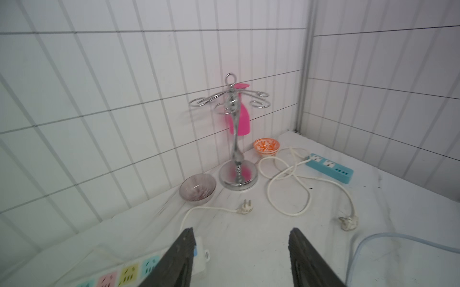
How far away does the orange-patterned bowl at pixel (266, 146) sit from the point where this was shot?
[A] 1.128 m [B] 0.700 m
[B] 0.700 m

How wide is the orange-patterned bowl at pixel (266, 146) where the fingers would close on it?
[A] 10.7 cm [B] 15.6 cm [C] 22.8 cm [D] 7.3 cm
[A] 10.7 cm

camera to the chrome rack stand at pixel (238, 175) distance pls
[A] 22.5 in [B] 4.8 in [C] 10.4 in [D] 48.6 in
[A] 22.5 in

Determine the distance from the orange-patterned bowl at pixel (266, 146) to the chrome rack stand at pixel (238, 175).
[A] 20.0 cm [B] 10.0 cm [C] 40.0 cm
[A] 20.0 cm

